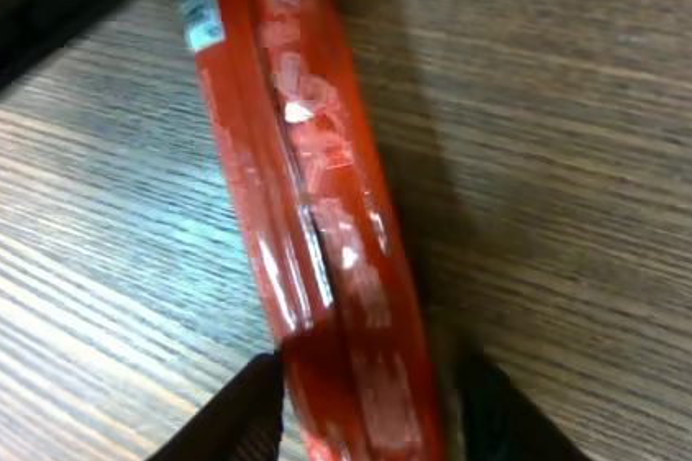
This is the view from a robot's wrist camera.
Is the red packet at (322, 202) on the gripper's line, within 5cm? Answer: yep
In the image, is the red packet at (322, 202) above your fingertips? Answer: yep
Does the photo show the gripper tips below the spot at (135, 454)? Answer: nope
